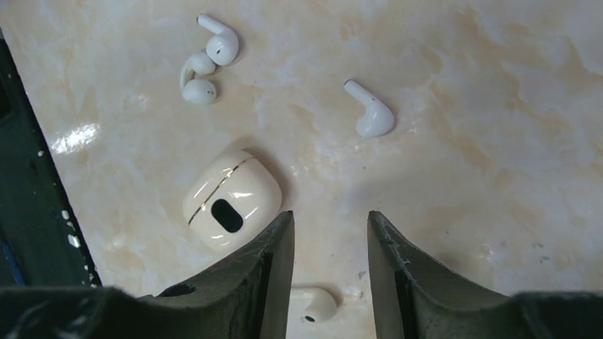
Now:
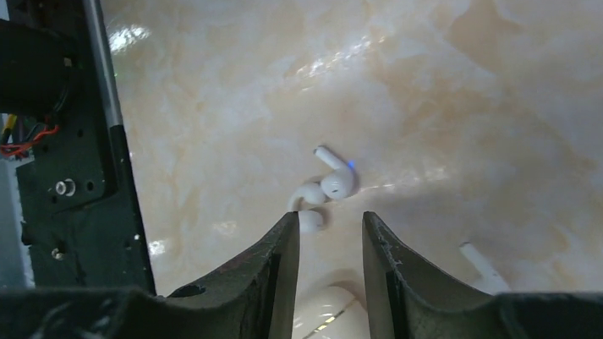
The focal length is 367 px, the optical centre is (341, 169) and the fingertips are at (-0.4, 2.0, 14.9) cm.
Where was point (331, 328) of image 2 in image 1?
[230, 182]
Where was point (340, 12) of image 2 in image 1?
out of view
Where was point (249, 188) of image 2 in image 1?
[142, 76]
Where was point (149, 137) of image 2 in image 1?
[33, 45]
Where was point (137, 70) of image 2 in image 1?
out of view
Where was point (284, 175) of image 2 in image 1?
[174, 54]
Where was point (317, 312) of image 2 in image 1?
[219, 170]
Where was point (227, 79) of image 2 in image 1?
out of view
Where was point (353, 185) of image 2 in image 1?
[238, 47]
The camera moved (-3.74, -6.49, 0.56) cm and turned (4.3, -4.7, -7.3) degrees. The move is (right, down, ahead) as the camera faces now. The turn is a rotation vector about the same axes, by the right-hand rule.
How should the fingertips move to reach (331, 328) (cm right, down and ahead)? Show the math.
Same point in image 1: (230, 182)
Lens distortion: small
With the camera's turn undone = (230, 182) rotated by (-4.3, 4.7, 7.3) degrees = (259, 197)
Shift in y = 197 - 328 = -131 px
Pixels from centre = 197 - 169 = 28 px
Depth = (focal length × move down - pixels from centre × move ahead) / shift = (367 × (-6.49) - 28 × 0.56) / (-131) = (-2381.83 - 15.68) / (-131) = -2397.51 / (-131) = 18.3 cm
Right of the camera = (x - centre x) × depth / focal length = (331 - 341) × 18.3 / 367 = -0.5 cm
Down from the camera = (y - centre y) × depth / focal length = (328 - 169) × 18.3 / 367 = 7.9 cm
Offset = (right, down, depth) - fingertips = (-0.5, 7.9, 18.3) - (-0.4, 2.0, 14.9) = (-0.1, 5.9, 3.4) cm
Would the fingertips close on that exact spot? no
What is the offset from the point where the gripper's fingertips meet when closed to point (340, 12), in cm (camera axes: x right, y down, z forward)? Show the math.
Same point in image 1: out of view, so can't triangulate
Depth by eye ≈ 20.4 cm
Right of the camera = (x - centre x) × depth / focal length = (340 - 341) × 20.4 / 367 = -0.1 cm
Down from the camera = (y - centre y) × depth / focal length = (12 - 169) × 20.4 / 367 = -8.7 cm
Offset = (right, down, depth) - fingertips = (-0.1, -8.7, 20.4) - (-0.4, 2.0, 14.9) = (0.3, -10.7, 5.5) cm
Would the fingertips close on that exact spot? no
